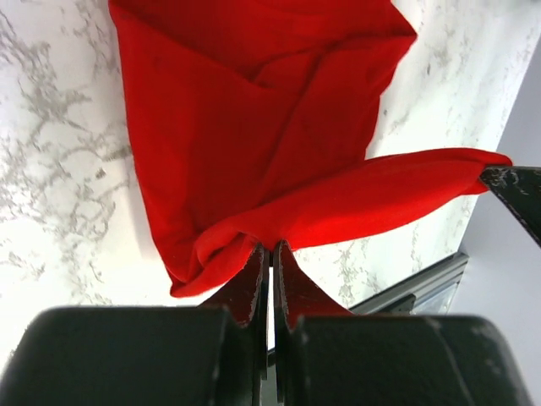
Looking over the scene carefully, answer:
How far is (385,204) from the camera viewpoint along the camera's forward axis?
212mm

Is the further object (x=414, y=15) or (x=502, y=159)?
(x=414, y=15)

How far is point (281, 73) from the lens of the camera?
277 mm

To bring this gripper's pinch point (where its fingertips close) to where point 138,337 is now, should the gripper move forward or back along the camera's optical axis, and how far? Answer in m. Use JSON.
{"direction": "back", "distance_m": 0.117}

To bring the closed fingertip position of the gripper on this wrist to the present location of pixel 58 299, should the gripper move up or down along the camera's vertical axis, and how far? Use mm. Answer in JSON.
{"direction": "down", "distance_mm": 55}

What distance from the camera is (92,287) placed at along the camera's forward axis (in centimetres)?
26.6

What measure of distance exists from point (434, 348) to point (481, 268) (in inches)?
33.42

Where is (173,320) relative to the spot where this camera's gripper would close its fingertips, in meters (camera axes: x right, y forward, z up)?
(-0.009, -0.116, 0.007)

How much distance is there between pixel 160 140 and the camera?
239 mm

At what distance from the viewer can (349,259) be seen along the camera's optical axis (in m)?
0.468

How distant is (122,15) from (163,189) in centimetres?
11.6

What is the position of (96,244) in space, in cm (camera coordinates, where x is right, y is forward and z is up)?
(-13.7, 25.3, -3.1)

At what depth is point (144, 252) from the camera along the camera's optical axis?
0.917 ft

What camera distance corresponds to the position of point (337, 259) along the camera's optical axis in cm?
45.1

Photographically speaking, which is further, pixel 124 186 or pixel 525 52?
pixel 525 52

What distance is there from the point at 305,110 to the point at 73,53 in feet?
0.594

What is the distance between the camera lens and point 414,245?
56.9 centimetres

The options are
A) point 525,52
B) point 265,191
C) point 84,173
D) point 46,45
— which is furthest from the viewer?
point 525,52

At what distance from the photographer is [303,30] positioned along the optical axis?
27.2 cm

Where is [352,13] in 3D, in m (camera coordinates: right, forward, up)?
(0.069, 0.291, 0.169)

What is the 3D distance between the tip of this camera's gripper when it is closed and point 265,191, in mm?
152

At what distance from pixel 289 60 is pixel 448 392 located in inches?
11.11

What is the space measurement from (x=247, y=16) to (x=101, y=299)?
254 mm

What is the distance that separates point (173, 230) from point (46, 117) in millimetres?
114

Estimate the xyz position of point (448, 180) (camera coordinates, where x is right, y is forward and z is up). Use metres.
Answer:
(0.124, 0.237, 0.017)

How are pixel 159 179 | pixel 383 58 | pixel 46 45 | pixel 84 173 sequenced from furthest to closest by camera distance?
pixel 383 58
pixel 159 179
pixel 84 173
pixel 46 45

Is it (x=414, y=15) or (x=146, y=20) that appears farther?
(x=414, y=15)
